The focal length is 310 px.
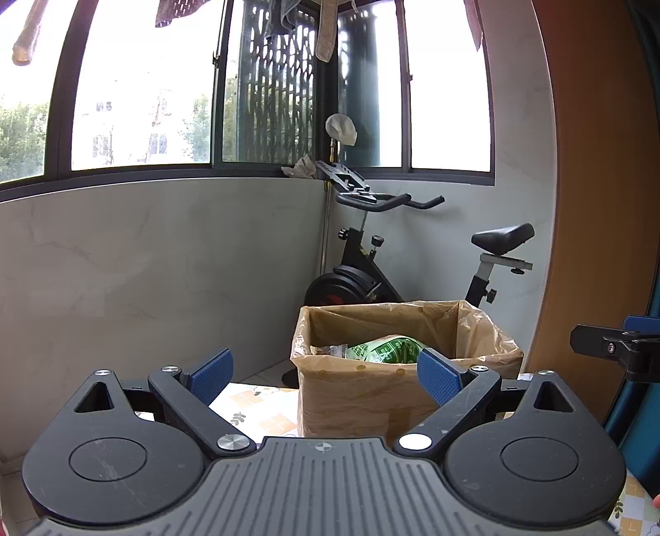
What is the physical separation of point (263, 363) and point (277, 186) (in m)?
0.91

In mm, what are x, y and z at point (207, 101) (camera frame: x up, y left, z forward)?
(822, 546, 1197)

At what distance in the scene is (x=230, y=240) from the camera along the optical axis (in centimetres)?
129.8

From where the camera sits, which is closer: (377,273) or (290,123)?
(377,273)

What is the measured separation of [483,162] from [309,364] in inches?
55.60

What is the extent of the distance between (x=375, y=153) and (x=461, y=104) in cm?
59.2

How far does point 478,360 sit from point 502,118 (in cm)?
123.4

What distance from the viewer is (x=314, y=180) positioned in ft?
5.34

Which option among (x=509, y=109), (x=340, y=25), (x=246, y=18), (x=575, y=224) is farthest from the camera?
(x=340, y=25)

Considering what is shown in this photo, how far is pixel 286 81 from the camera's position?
63.69 inches

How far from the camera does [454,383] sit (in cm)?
10.0

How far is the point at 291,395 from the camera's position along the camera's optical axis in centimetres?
62.3

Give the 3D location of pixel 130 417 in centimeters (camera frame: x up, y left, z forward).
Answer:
(-3.5, 4.9, 6.1)

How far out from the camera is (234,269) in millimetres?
1344

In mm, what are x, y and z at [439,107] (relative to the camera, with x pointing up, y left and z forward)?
(889, -598, 1364)

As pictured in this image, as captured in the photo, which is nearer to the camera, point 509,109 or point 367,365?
point 367,365

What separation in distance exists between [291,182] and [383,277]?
66.9cm

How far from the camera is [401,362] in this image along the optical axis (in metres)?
0.39

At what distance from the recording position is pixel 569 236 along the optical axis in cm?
55.7

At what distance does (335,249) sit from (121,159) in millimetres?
1216

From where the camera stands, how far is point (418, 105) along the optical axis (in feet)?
4.71

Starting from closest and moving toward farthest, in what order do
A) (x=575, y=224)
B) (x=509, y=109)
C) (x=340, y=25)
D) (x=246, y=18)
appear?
(x=575, y=224)
(x=509, y=109)
(x=246, y=18)
(x=340, y=25)

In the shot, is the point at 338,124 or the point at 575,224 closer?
the point at 575,224
